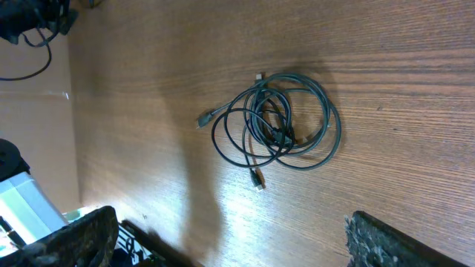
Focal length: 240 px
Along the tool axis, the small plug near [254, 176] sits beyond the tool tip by 20 centimetres.
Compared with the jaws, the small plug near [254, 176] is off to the right.
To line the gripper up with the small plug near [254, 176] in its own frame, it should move 2 centimetres right and 12 centimetres down.
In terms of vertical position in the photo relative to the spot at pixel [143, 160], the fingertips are further down.
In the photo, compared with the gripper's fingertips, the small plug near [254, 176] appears higher.
